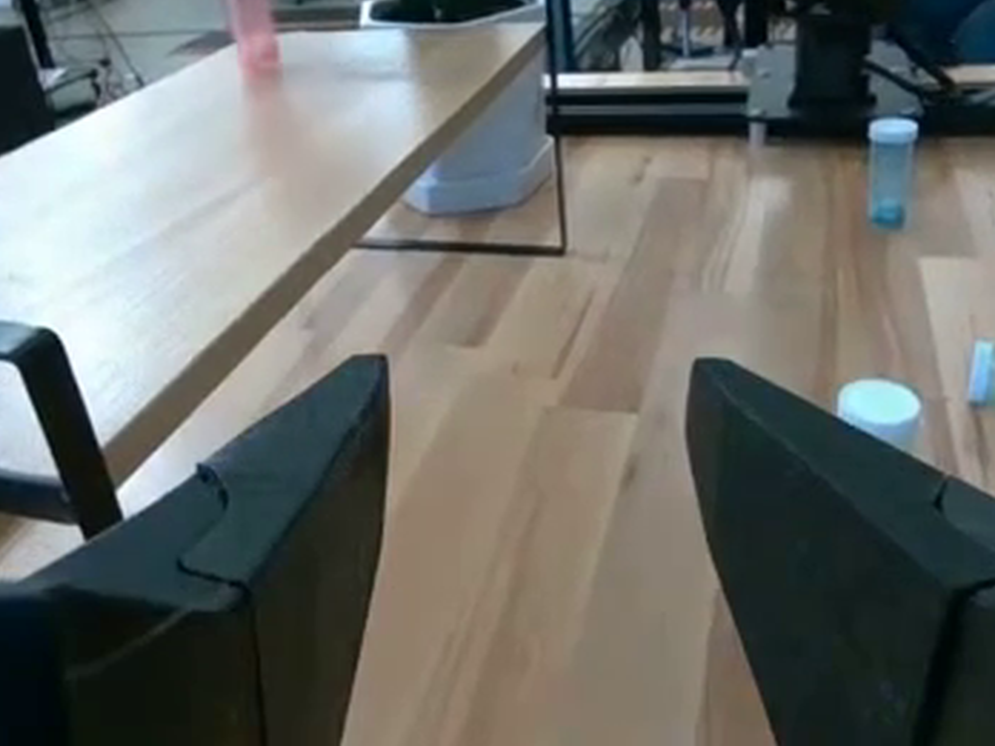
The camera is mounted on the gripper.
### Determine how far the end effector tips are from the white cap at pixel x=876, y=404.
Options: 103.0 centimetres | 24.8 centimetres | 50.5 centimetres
24.8 centimetres

